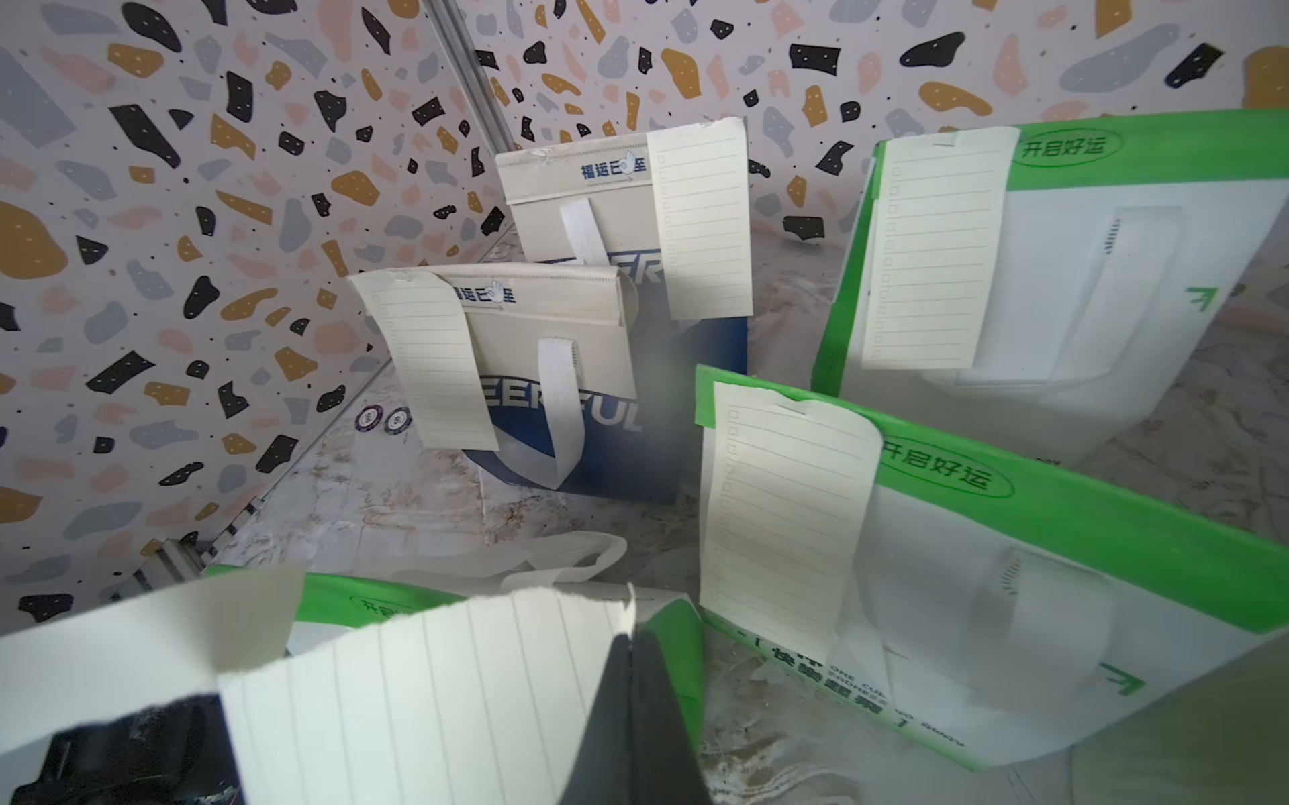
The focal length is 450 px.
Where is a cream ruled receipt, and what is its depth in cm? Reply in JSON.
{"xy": [937, 219], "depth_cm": 27.8}
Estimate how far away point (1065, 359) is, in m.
0.297
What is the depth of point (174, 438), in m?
0.562
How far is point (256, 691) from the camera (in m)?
0.100
